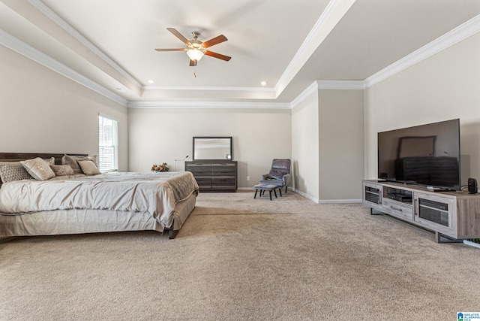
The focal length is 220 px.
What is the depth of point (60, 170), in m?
3.381
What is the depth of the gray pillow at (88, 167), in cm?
390.6
